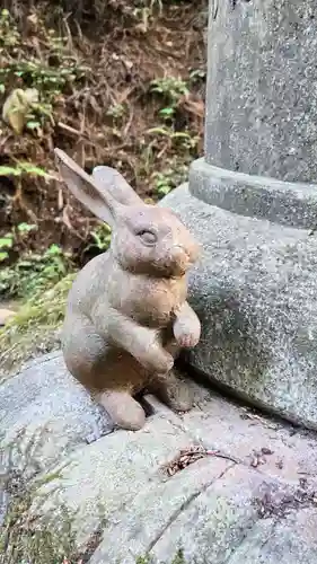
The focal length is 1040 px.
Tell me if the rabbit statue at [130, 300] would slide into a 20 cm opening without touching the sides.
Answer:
yep
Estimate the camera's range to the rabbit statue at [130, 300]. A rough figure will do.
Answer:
about 105 cm
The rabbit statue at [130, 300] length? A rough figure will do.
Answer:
about 27 cm
